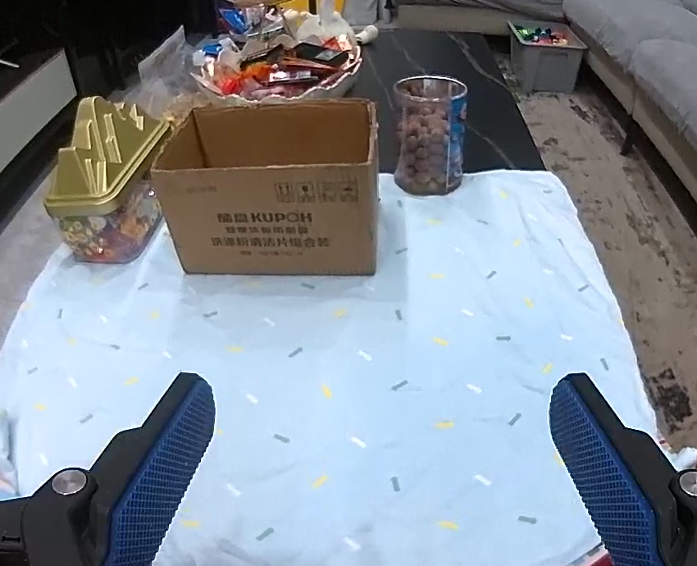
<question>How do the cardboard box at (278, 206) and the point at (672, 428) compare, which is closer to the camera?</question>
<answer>cardboard box at (278, 206)</answer>
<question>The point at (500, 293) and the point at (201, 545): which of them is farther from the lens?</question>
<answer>point at (500, 293)</answer>
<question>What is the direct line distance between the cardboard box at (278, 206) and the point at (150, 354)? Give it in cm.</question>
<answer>21.0</answer>
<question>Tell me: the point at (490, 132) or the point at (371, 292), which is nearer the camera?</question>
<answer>point at (371, 292)</answer>
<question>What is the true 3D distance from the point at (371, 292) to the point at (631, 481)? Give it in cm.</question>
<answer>47.8</answer>
